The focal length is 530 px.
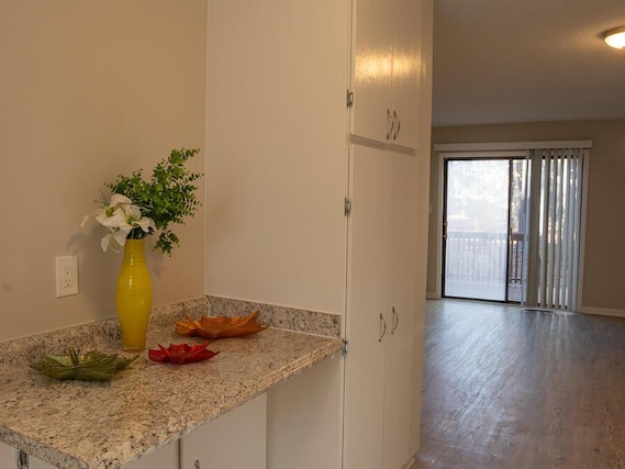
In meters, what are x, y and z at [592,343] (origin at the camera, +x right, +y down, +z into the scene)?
(2.87, 1.11, 5.54)

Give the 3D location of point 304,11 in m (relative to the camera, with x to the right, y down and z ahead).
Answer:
(-0.03, -0.79, 1.88)

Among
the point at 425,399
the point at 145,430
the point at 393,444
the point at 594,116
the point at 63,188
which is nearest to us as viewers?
the point at 145,430

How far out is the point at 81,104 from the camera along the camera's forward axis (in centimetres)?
159

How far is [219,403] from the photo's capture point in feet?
4.10

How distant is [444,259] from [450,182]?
114 cm

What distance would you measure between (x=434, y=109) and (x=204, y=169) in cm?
480

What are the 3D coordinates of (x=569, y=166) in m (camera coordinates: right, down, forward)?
(3.36, -0.89, 7.06)

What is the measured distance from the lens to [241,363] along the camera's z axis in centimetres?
154

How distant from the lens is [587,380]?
4.34 metres

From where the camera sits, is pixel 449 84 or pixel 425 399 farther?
pixel 449 84

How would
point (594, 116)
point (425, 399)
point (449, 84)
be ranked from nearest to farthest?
1. point (425, 399)
2. point (449, 84)
3. point (594, 116)

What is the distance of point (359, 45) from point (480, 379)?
129 inches

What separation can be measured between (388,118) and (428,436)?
2024 millimetres

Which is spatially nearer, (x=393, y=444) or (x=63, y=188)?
(x=63, y=188)

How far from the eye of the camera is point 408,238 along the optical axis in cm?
244

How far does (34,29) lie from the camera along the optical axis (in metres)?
1.45

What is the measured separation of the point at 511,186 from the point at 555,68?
3.33 metres

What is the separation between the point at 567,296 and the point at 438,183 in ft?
7.50

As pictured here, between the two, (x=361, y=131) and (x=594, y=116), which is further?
(x=594, y=116)

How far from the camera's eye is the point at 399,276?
7.68 ft

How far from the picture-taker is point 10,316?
1422 millimetres

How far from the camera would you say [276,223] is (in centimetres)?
197
